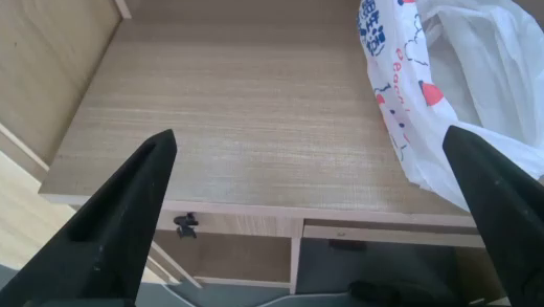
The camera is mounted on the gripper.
the spot at (225, 189) distance from viewpoint: 36.5 centimeters.
nearer item, the spot at (387, 74) vs the bag at pixel (465, 75): The spot at (387, 74).
camera depth of the spot at (125, 234): 8.9 centimeters.
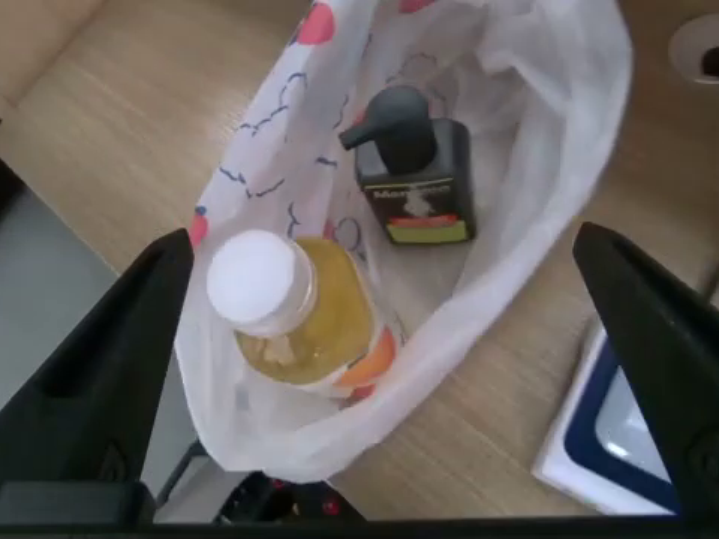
the spot at (271, 39) distance from viewpoint: 42.7 centimeters.
nearer item, the white cap at pixel (292, 307) vs the spot at (682, 90): The white cap at pixel (292, 307).
camera depth of the spot at (42, 136): 45.8 centimeters.
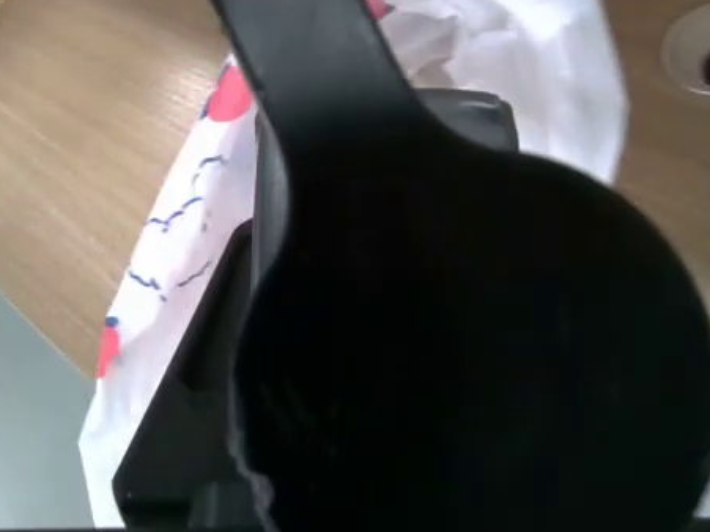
the spot at (24, 274) distance from viewpoint: 35.8 centimeters.
nearer item, the spot at (77, 175) vs the spot at (693, 117): The spot at (693, 117).
camera depth of the spot at (643, 74): 30.1 centimeters.
